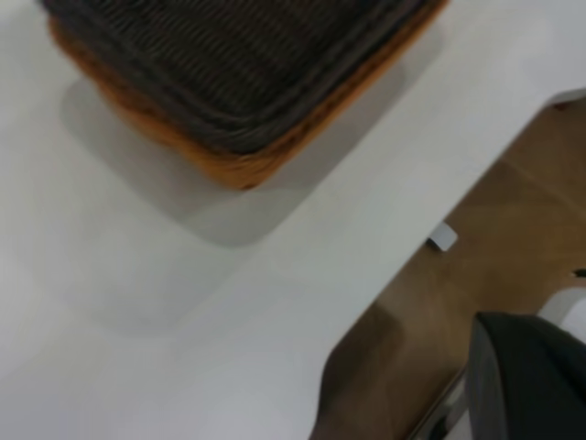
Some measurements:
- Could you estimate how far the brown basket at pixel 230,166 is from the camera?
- roughly 35.2 centimetres
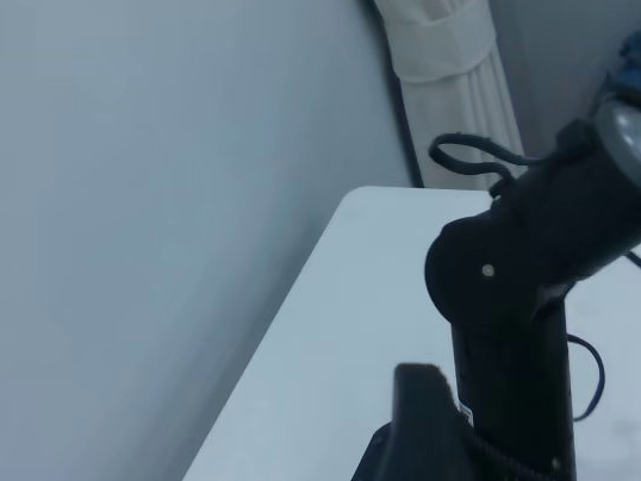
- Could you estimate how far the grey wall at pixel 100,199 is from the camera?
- roughly 78.7 centimetres
